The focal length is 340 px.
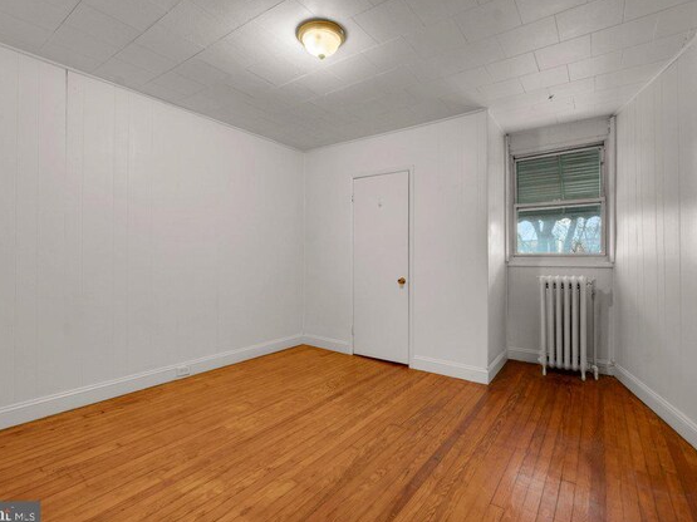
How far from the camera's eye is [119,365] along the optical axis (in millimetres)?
3075

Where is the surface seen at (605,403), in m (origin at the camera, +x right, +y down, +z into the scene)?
(2.25, 1.25, 2.88)

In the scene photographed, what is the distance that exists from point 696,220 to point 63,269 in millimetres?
4675

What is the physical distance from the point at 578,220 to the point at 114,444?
4867mm

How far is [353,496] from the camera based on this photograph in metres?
1.76

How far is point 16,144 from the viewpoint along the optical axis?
257 cm

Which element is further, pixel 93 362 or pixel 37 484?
pixel 93 362

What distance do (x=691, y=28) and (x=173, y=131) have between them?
428cm

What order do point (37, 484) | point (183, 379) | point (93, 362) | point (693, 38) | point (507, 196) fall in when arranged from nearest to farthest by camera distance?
point (37, 484) → point (693, 38) → point (93, 362) → point (183, 379) → point (507, 196)

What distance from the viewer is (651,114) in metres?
2.85

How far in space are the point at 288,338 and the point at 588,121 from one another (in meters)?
4.52

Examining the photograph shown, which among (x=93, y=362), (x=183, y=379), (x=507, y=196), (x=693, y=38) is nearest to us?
(x=693, y=38)

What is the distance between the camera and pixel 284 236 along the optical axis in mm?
4689

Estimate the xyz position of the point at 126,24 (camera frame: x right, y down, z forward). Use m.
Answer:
(-1.48, -1.57, 2.27)

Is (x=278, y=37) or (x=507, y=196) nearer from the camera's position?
(x=278, y=37)

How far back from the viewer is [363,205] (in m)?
4.37

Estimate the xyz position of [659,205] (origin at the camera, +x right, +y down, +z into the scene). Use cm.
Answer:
(257, -46, 271)

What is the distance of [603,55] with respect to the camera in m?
2.49

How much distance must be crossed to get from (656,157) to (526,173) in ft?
4.84

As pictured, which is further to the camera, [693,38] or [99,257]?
[99,257]

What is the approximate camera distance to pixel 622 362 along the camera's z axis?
3.36 m

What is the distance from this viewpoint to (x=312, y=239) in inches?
193

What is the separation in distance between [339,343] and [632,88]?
13.4ft
